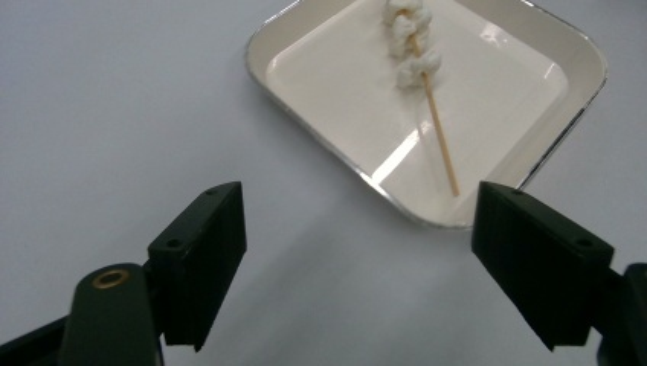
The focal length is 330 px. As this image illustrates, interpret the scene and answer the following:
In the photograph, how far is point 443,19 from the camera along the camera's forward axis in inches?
8.09

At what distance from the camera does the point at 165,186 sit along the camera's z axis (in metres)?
0.16

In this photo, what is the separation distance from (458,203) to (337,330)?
79mm

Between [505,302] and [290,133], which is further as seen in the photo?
[290,133]

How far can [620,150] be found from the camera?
17.1 centimetres

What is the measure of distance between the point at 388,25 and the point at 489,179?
0.11 m

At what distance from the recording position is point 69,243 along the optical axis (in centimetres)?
14.6

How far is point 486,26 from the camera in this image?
20.3 cm

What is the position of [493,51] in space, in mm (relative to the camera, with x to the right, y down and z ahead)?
(101, -78, 195)

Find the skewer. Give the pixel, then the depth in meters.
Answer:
(426, 92), 0.181 meters

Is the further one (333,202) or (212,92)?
(212,92)

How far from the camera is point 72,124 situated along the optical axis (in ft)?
0.56

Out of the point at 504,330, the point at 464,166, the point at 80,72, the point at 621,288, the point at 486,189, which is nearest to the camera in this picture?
the point at 621,288

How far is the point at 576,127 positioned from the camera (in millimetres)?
177

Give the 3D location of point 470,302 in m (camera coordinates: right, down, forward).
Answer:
(0.062, 0.051, 0.139)

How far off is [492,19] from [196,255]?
221mm

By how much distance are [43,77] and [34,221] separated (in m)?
0.09

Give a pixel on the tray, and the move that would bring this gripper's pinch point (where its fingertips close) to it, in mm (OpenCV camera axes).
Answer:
(305, 98), offset (-19, -53, 66)

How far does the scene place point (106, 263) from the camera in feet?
0.47
